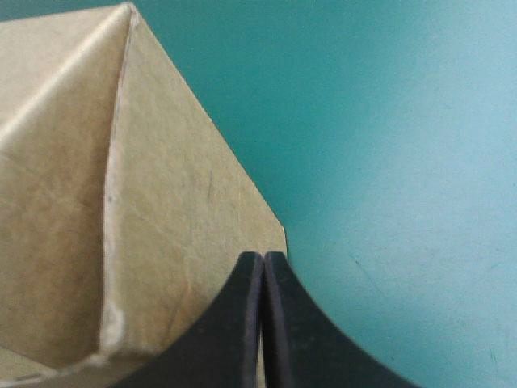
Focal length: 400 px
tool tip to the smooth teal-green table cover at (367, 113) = 192 mm
